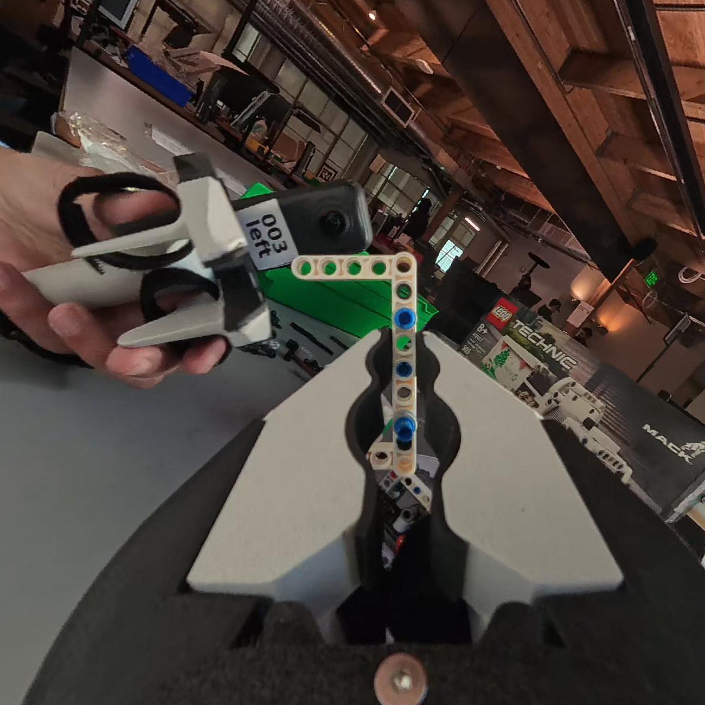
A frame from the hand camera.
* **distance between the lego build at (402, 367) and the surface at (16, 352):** 0.222 metres
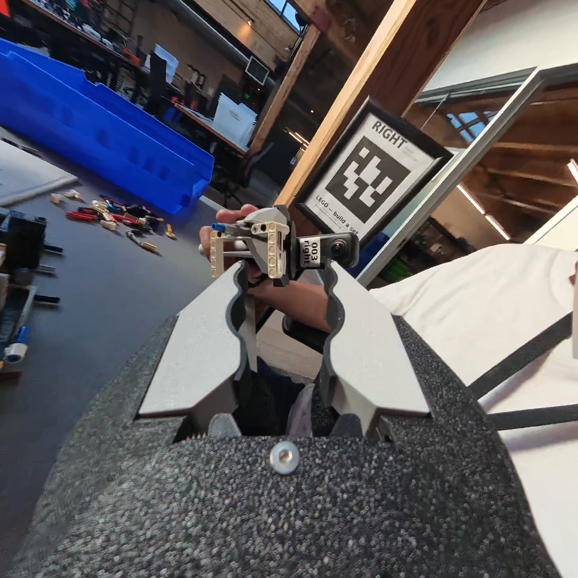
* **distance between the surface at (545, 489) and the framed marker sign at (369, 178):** 0.598 metres
